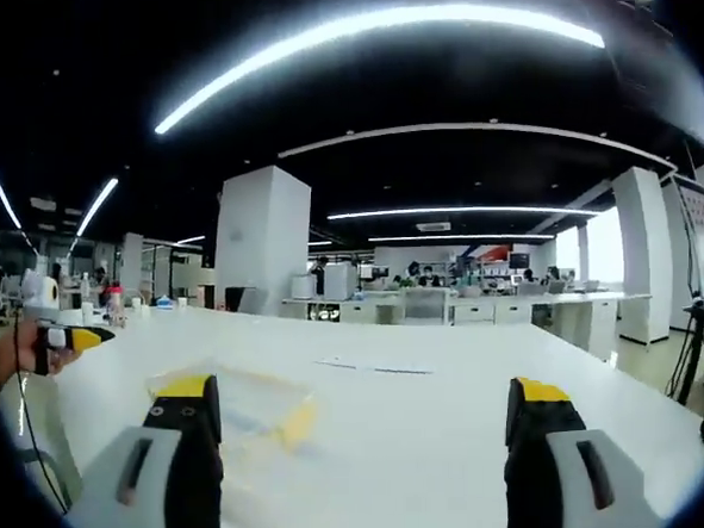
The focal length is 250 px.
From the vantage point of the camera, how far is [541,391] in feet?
0.241

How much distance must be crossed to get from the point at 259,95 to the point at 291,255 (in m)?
2.289

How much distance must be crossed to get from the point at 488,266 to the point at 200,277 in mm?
6534

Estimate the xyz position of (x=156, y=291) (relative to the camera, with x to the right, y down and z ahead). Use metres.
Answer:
(-4.936, 0.628, 4.905)

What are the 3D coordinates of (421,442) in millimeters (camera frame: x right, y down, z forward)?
(82, 217, 241)

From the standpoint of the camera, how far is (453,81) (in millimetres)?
1833

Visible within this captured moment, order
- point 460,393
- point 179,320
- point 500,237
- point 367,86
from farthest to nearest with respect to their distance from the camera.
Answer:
point 500,237 > point 367,86 > point 179,320 > point 460,393

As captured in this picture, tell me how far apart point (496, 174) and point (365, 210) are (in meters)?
2.828

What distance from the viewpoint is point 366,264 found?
587.9cm

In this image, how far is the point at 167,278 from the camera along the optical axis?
5.146 m

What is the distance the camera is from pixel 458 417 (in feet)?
0.949

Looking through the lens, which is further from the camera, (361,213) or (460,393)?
(361,213)

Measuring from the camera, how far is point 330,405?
35.9 cm

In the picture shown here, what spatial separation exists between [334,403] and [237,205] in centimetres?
372.4

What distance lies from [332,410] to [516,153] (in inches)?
150.03

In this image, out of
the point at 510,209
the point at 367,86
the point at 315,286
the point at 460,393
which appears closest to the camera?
the point at 460,393

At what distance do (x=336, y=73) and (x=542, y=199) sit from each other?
14.380 feet

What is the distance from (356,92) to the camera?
2144mm

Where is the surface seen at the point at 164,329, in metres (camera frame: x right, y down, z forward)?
(-0.789, 0.264, 0.815)

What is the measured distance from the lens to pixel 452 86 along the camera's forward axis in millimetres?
1907

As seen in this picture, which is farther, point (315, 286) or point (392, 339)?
point (315, 286)

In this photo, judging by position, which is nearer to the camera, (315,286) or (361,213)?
(315,286)

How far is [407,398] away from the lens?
1.236 feet
